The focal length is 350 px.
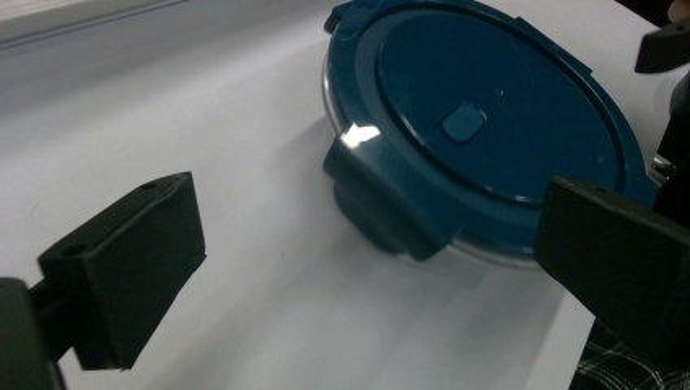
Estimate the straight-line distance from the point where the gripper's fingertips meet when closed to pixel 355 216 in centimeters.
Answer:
7.0

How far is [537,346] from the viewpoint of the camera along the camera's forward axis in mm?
173

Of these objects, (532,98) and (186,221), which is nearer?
(186,221)

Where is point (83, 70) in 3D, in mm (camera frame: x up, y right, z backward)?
(65, -136, -181)

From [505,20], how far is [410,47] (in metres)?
0.07

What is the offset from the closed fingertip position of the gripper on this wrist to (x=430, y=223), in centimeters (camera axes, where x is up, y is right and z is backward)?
(-0.7, 1.7, 0.0)

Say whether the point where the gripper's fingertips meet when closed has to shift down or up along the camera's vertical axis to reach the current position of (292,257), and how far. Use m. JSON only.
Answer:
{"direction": "down", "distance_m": 0.026}

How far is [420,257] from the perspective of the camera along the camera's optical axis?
11.7 centimetres

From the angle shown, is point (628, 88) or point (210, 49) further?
point (628, 88)

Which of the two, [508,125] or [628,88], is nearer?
[508,125]

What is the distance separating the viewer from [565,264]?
0.274 ft

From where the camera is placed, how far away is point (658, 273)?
6.4cm

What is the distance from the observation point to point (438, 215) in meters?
0.11

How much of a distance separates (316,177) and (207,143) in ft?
0.19

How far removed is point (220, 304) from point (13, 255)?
78 millimetres

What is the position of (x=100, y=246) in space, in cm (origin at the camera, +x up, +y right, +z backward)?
(-0.9, -4.2, -6.1)

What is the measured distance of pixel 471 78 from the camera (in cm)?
15.0

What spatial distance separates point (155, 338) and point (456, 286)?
0.14 meters

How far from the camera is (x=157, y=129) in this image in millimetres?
176

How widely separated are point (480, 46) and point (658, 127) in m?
0.27

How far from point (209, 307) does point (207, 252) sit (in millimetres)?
24

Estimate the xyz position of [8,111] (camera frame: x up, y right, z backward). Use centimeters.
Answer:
(3.8, -15.3, -16.0)

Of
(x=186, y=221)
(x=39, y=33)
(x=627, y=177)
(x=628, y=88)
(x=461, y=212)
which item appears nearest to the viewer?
(x=186, y=221)

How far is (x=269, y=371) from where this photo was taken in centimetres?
13.5

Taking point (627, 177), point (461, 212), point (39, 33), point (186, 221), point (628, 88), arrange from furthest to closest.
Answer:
point (628, 88)
point (39, 33)
point (627, 177)
point (461, 212)
point (186, 221)

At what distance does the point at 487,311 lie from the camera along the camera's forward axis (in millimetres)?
175

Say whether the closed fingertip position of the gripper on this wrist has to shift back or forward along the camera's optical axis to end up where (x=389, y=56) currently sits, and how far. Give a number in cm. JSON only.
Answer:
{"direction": "forward", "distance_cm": 3.1}
